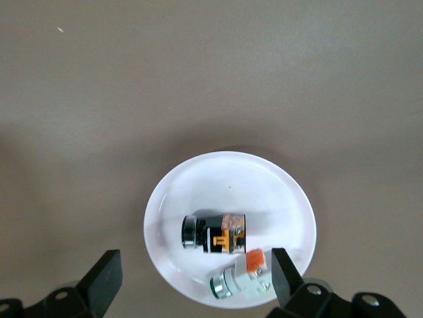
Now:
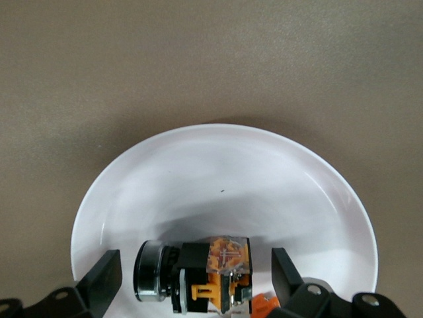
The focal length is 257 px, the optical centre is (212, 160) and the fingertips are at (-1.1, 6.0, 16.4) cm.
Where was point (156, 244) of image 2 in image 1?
[192, 217]
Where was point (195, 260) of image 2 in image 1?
[215, 224]
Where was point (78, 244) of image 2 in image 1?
[147, 218]
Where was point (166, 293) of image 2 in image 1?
[199, 243]
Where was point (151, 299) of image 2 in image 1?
[191, 247]
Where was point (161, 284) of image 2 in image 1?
[196, 238]
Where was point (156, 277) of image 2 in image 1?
[194, 234]
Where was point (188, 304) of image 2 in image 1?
[211, 248]
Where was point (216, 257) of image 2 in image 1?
[226, 223]
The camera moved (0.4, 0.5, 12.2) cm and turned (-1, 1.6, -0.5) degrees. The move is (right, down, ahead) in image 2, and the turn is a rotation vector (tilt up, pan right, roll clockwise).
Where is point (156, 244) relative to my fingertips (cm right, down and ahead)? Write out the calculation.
In image 1: (192, 217)
Lens distortion: small
Corrected for the turn = (192, 217) rotated by (1, -1.6, 0.5) degrees = (184, 212)
Disparity in y = 212 - 244 = -32 px
Pixels from centre = 212 - 160 = 52 px
Depth = (focal length * move down - pixels from centre * move ahead) / disparity = (257 * 0.5 - 52 * 12.2) / (-32) = (128.5 - 634.4) / (-32) = -505.9 / (-32) = 15.8 cm
Right of the camera = (x - centre x) * depth / focal length = (156 - 212) * 15.8 / 257 = -3.4 cm
Down from the camera = (y - centre y) * depth / focal length = (244 - 160) * 15.8 / 257 = 5.2 cm
Offset = (right, down, depth) - fingertips = (-3.4, 5.2, 15.8) - (-1.1, 6.0, 16.4) = (-2.3, -0.8, -0.6) cm
Would the fingertips close on that exact spot? maybe
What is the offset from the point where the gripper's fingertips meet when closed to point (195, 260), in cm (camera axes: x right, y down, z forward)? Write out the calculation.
In image 1: (215, 224)
Lens distortion: small
Corrected for the turn = (215, 224) rotated by (1, -1.6, 0.5) degrees = (207, 219)
Disparity in y = 219 - 260 = -41 px
Pixels from centre = 219 - 160 = 59 px
Depth = (focal length * move down - pixels from centre * move ahead) / disparity = (257 * 0.5 - 59 * 12.2) / (-41) = (128.5 - 719.8) / (-41) = -591.3 / (-41) = 14.4 cm
Right of the camera = (x - centre x) * depth / focal length = (195 - 212) * 14.4 / 257 = -1.0 cm
Down from the camera = (y - centre y) * depth / focal length = (260 - 160) * 14.4 / 257 = 5.6 cm
Offset = (right, down, depth) - fingertips = (-1.0, 5.6, 14.4) - (-1.1, 6.0, 16.4) = (0.1, -0.4, -2.0) cm
Would the fingertips close on that exact spot? yes
